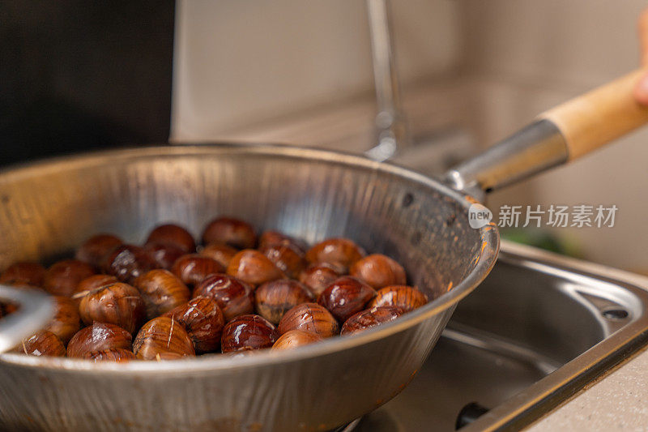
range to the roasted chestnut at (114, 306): 0.498 m.
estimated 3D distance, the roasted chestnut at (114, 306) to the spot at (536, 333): 0.232 m.
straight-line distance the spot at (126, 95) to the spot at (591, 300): 0.297 m.
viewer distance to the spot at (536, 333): 0.584 m.
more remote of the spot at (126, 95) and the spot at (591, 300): The spot at (126, 95).
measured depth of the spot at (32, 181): 0.573 m.
